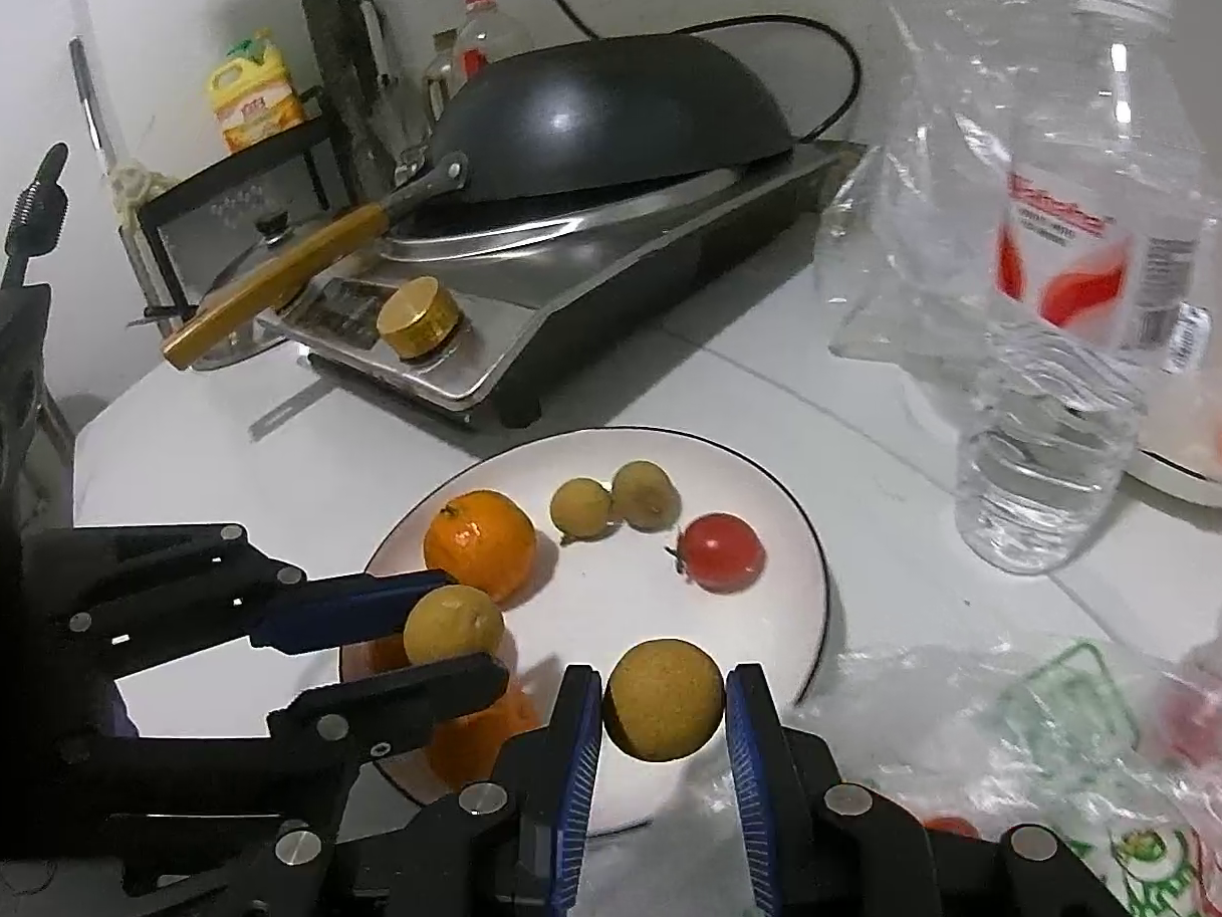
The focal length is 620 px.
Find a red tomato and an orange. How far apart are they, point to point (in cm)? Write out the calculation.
Red tomato: at (717, 548), depth: about 21.8 cm
Orange: at (482, 539), depth: about 21.8 cm
Difference across the image: about 8.5 cm
Depth difference = 21.8 - 21.8 = 0.0 cm
Distance = sqrt(difference across the image^2 + depth difference^2) = sqrt(8.5^2 + 0.0^2) = 8.5 cm
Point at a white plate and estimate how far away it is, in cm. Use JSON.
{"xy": [611, 594], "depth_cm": 23.6}
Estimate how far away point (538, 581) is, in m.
0.243
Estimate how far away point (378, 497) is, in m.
0.311
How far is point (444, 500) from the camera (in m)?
0.255
